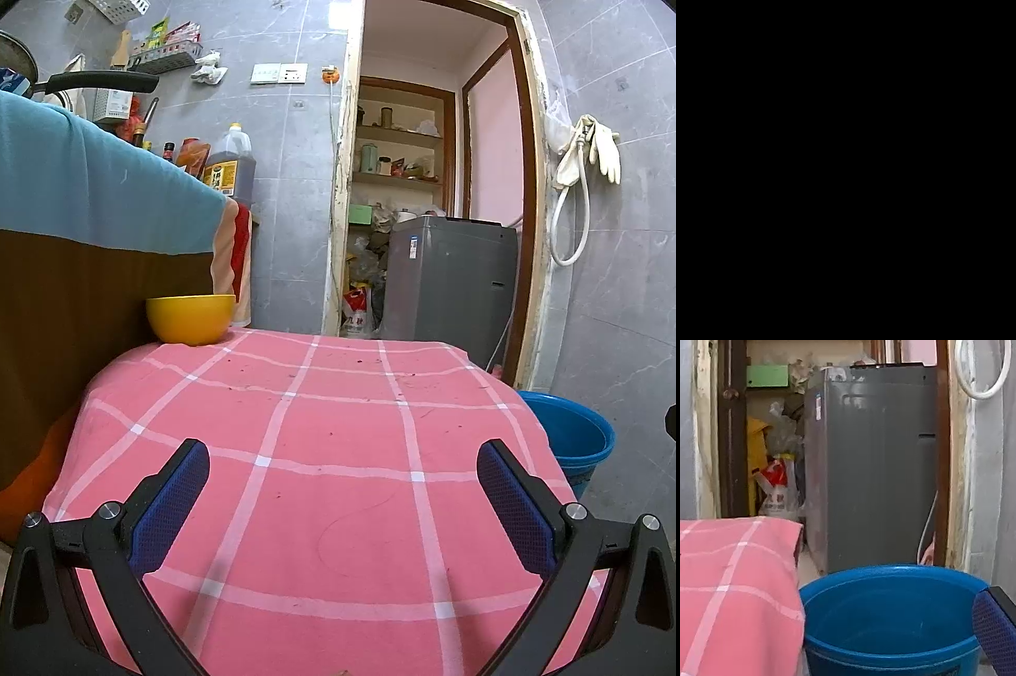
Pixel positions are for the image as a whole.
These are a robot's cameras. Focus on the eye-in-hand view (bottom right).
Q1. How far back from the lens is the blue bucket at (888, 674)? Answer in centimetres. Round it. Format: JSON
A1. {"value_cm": 34}

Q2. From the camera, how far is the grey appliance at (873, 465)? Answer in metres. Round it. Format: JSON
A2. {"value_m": 1.36}

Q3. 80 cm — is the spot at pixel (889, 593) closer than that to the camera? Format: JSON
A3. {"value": true}

